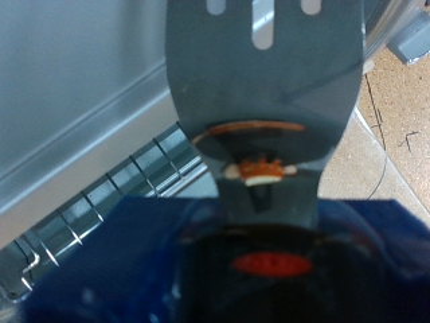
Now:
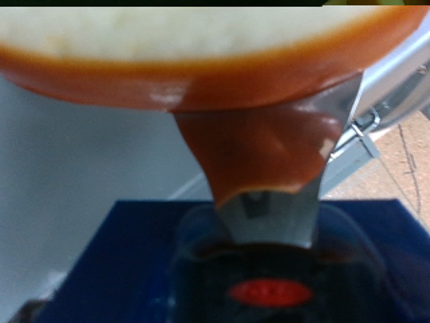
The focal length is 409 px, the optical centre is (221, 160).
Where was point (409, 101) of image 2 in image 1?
[382, 23]
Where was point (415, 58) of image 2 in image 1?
out of view
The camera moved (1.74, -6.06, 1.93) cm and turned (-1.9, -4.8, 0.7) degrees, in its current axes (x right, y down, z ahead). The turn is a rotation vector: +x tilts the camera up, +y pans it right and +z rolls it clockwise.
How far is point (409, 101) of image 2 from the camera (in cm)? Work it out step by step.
In image 1: (382, 23)
Lens distortion: small
Without the rotation = (382, 23) rotated by (1.9, 4.8, -0.7) degrees = (423, 0)
Shift in y = 0 - 101 = -101 px
Pixels from centre = 0 - 160 = -160 px
Depth = (focal length * move down - pixels from centre * move ahead) / shift = (409 * (-6.06) - (-160) * 1.93) / (-101) = (-2478.54 - (-308.8)) / (-101) = -2169.74 / (-101) = 21.5 cm
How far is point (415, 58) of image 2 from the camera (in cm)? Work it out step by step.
In image 1: out of view, so can't triangulate
Estimated depth ≈ 14.5 cm
